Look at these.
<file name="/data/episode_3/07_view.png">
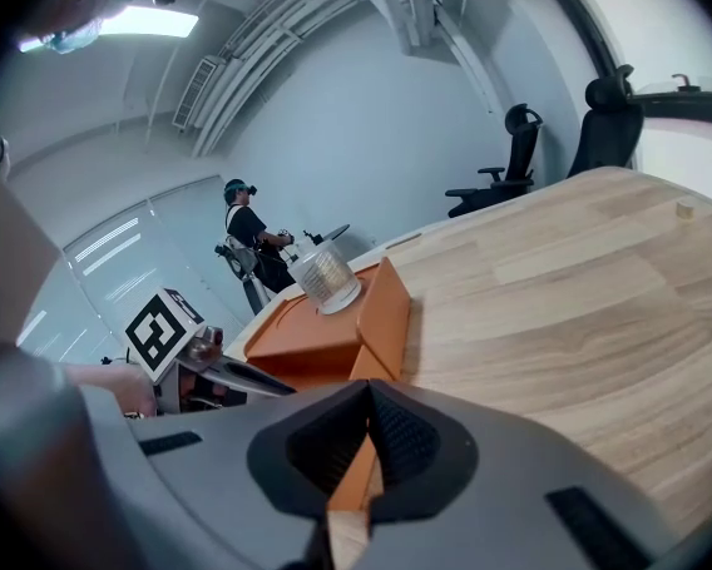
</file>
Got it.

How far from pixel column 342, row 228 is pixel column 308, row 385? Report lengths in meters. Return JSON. {"result_m": 1.84}
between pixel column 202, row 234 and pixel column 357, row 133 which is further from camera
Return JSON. {"result": "pixel column 202, row 234"}
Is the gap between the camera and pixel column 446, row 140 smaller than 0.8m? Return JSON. {"result": false}
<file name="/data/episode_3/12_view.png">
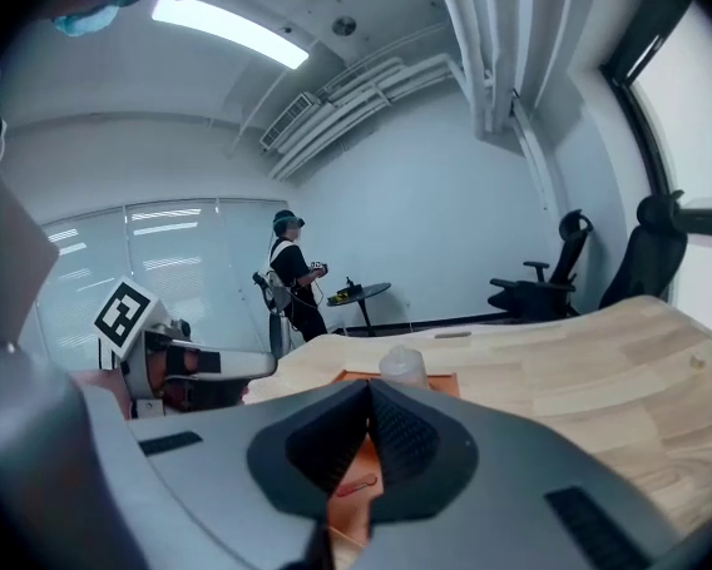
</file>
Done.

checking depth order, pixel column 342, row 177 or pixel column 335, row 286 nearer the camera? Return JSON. {"result": "pixel column 342, row 177"}
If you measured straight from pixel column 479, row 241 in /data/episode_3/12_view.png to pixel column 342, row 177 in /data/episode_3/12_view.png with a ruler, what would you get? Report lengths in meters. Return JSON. {"result_m": 1.92}
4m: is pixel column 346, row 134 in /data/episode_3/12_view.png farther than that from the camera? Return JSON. {"result": false}
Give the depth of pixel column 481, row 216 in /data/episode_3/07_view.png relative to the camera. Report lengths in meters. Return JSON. {"result_m": 0.39}
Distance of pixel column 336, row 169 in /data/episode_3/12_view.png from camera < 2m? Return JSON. {"result": false}
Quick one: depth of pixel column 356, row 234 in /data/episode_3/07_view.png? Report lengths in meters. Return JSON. {"result_m": 2.35}
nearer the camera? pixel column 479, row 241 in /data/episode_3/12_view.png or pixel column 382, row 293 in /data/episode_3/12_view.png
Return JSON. {"result": "pixel column 479, row 241 in /data/episode_3/12_view.png"}
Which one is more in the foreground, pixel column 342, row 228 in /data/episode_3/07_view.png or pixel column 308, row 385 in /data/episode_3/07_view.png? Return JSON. {"result": "pixel column 308, row 385 in /data/episode_3/07_view.png"}
